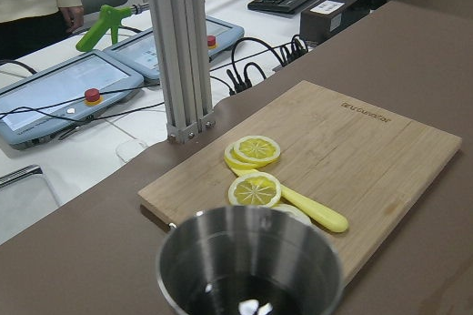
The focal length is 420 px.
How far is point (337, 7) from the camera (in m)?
1.014
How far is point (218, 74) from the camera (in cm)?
92.5
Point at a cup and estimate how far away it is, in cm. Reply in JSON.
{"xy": [250, 275], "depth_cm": 25.4}
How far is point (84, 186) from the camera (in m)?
0.692
